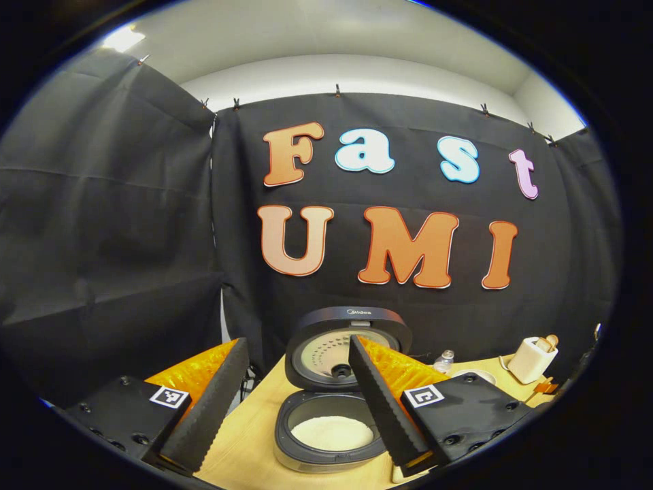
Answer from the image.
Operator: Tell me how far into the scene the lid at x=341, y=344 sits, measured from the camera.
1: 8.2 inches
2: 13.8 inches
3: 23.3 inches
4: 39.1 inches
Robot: 2
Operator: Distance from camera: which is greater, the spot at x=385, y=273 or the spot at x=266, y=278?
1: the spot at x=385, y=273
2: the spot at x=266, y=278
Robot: 2
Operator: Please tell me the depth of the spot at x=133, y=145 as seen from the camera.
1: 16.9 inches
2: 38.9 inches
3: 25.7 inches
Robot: 1
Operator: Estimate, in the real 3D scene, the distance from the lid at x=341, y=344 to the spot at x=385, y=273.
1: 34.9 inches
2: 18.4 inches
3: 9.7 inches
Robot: 2
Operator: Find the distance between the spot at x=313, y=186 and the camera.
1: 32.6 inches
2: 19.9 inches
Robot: 1
